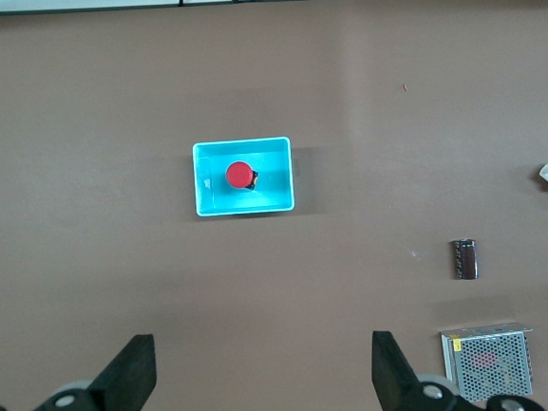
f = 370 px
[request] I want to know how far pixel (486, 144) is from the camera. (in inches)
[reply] Roughly 23.1 in.
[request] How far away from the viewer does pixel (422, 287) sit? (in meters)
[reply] Around 0.597 m.
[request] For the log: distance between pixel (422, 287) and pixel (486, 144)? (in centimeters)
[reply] About 25.8 cm.
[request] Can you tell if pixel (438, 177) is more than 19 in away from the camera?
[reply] Yes.
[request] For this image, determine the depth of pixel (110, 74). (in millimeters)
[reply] It's 626 mm away.
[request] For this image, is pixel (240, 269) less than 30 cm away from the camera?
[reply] No.
